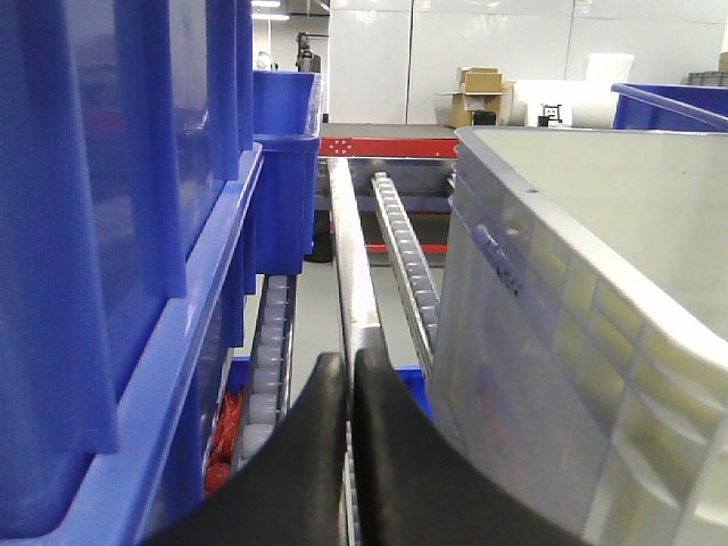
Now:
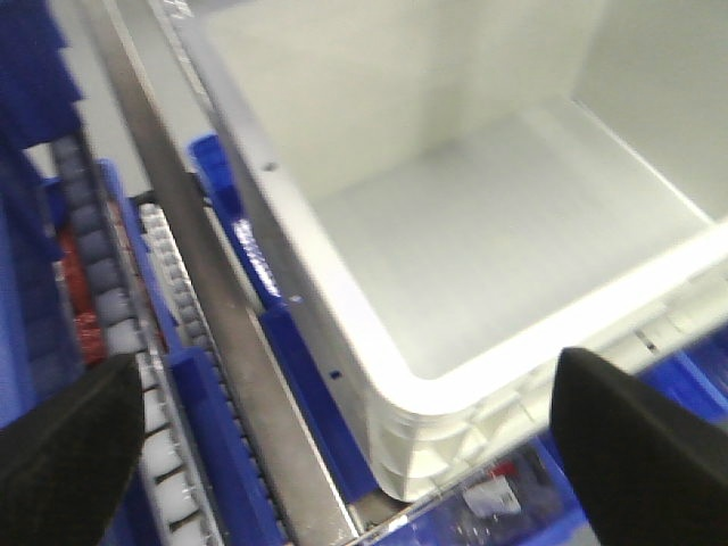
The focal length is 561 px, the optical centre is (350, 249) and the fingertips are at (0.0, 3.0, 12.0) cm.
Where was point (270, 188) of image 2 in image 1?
[532, 201]
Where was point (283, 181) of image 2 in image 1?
[546, 202]
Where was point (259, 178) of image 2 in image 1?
[522, 195]
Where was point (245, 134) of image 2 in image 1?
[506, 176]
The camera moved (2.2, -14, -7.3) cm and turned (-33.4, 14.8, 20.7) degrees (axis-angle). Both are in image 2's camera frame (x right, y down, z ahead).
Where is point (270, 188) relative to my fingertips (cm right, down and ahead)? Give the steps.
Same point in image 1: (532, 201)
Lens distortion: small
With the camera's turn undone = (532, 201) rotated by (33.4, -14.8, -20.7) degrees = (305, -231)
Disparity in y = -231 − 188 = -419 px
Pixels from centre = -231 − 249 = -480 px
Depth = (focal length × move down − pixels from centre × move ahead) / disparity = (561 × (-14) − (-480) × (-7.3)) / (-419) = (-7854 − 3504) / (-419) = -11358 / (-419) = 27.1 cm
Right of the camera = (x − centre x) × depth / focal length = (270 − 350) × 27.1 / 561 = -3.9 cm
Down from the camera = (y − centre y) × depth / focal length = (188 − 249) × 27.1 / 561 = -2.9 cm
Offset = (right, down, depth) − fingertips = (-3.9, -2.9, 27.1) − (0.0, 3.0, 12.0) = (-3.9, -5.9, 15.1) cm
Is that point where the fingertips would close? no
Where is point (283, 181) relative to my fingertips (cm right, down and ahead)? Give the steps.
Same point in image 1: (546, 202)
Lens distortion: small
With the camera's turn undone = (546, 202) rotated by (33.4, -14.8, -20.7) degrees = (321, -234)
Disparity in y = -234 − 181 = -415 px
Pixels from centre = -234 − 249 = -483 px
Depth = (focal length × move down − pixels from centre × move ahead) / disparity = (561 × (-14) − (-483) × (-7.3)) / (-415) = (-7854 − 3525.9) / (-415) = -11379.9 / (-415) = 27.4 cm
Right of the camera = (x − centre x) × depth / focal length = (283 − 350) × 27.4 / 561 = -3.3 cm
Down from the camera = (y − centre y) × depth / focal length = (181 − 249) × 27.4 / 561 = -3.3 cm
Offset = (right, down, depth) − fingertips = (-3.3, -3.3, 27.4) − (0.0, 3.0, 12.0) = (-3.3, -6.3, 15.4) cm
Is that point where the fingertips would close? no
